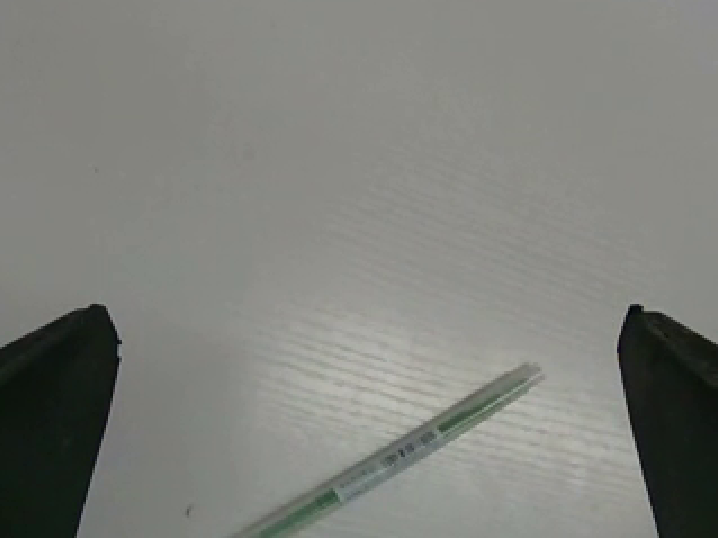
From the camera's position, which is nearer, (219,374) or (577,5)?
(219,374)

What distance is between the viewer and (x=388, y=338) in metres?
0.363

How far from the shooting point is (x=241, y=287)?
35.1 cm

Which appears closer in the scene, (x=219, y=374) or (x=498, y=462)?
(x=219, y=374)

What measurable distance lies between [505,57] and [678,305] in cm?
13.8

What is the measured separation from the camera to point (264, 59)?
1.191 feet

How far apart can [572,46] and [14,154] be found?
245mm

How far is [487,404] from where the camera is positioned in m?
0.370

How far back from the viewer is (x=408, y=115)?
37.6cm

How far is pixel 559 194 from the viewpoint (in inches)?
15.33

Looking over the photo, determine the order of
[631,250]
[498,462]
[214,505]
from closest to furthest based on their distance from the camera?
[214,505] → [498,462] → [631,250]

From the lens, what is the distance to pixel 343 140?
0.368 m

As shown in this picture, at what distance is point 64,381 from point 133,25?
0.253 m

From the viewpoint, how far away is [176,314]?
0.344 meters

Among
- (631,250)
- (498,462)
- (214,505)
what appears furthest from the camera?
(631,250)

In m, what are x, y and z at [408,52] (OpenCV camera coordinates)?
(0.022, -0.094, 0.379)

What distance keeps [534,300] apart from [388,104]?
0.105 metres

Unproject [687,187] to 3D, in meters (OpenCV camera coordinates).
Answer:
(0.155, -0.038, 0.406)

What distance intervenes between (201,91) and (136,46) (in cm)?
3.1

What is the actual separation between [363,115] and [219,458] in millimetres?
150

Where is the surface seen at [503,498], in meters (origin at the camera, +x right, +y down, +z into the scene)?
(0.060, 0.095, 0.367)

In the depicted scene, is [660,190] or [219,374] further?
[660,190]

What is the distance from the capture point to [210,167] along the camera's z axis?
35.3cm
